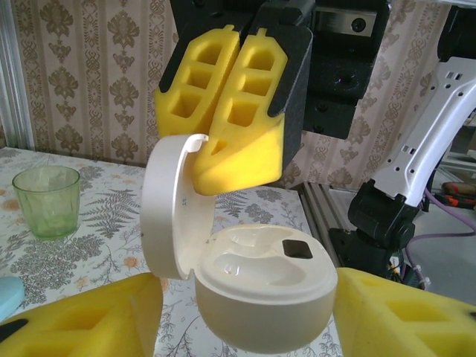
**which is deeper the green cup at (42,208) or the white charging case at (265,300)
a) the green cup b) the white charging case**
a) the green cup

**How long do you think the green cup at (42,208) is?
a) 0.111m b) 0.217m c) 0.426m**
a) 0.111m

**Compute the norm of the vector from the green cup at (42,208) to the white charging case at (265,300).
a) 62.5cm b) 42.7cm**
b) 42.7cm

